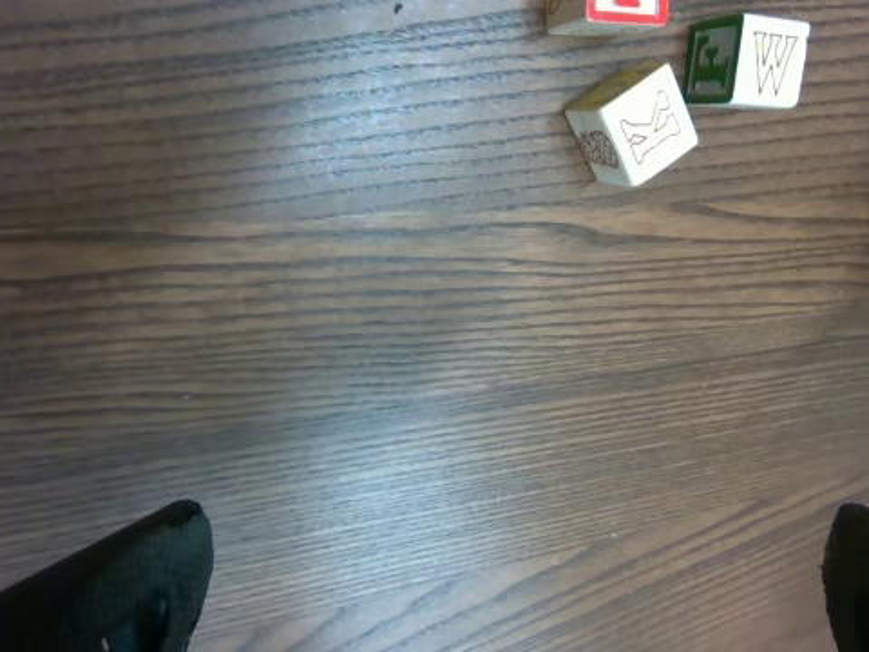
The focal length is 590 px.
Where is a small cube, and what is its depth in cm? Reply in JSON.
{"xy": [746, 47], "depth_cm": 20.2}
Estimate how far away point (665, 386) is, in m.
0.275
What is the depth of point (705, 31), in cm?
21.6
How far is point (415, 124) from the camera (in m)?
0.199
